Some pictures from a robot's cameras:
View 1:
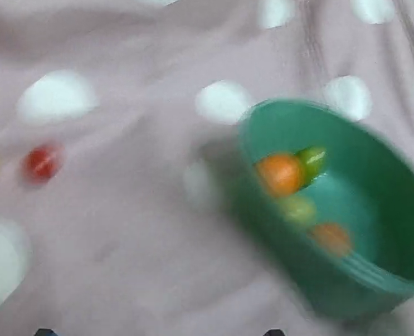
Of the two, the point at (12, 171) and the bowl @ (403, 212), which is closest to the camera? the point at (12, 171)
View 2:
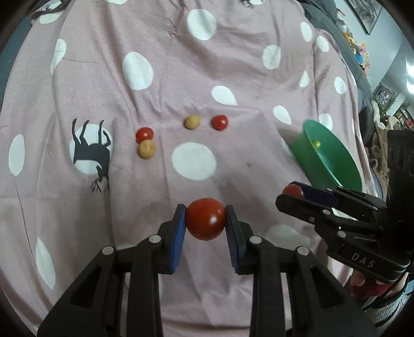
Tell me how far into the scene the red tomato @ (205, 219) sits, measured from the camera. 10.2 centimetres
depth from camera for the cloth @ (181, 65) 26.3 centimetres
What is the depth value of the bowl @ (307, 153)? 23.0 centimetres
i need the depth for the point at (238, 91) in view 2 34.7 centimetres
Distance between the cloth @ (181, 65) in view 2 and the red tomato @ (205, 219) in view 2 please 29.3 centimetres
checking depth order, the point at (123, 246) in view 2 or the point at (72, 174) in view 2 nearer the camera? the point at (123, 246) in view 2
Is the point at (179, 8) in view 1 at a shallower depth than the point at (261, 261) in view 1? no
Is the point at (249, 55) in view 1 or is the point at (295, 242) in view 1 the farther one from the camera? the point at (249, 55) in view 1
